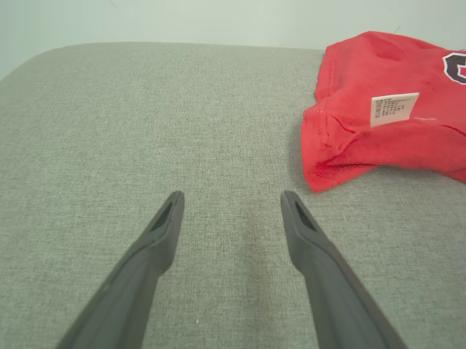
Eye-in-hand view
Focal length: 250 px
To put the garment near (x=454, y=119) at the image centre by turning the camera, should the camera turn right or left?
Answer:
Right
Which edge of the photo, left or right, is the garment near (x=454, y=119) nearer to?
Answer:
Right
Which way should the camera turn, left or right, for the fabric near (x=117, y=123) to leave the frame before whatever is at the centre of the current view does?
Answer:
Right
